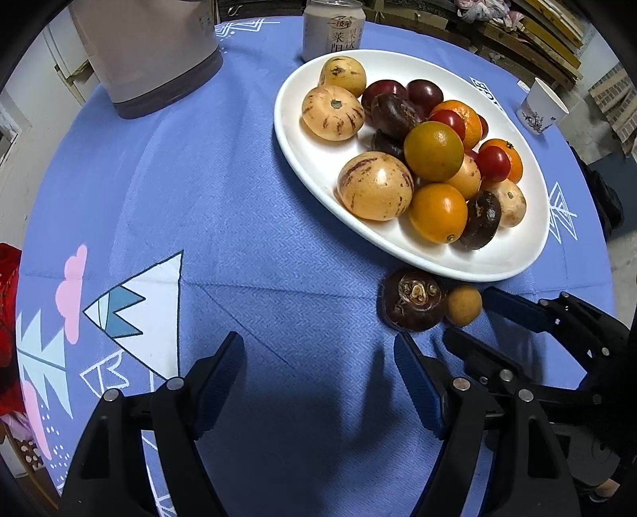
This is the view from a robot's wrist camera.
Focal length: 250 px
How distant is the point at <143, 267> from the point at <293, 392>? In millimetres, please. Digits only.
134
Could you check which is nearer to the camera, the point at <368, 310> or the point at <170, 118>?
point at <368, 310>
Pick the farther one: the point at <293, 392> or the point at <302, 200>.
point at <302, 200>
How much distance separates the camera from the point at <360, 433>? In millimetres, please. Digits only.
127
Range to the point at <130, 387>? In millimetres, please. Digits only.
121
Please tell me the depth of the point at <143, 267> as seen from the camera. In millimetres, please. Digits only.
143
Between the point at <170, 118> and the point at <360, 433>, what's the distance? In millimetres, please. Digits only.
317
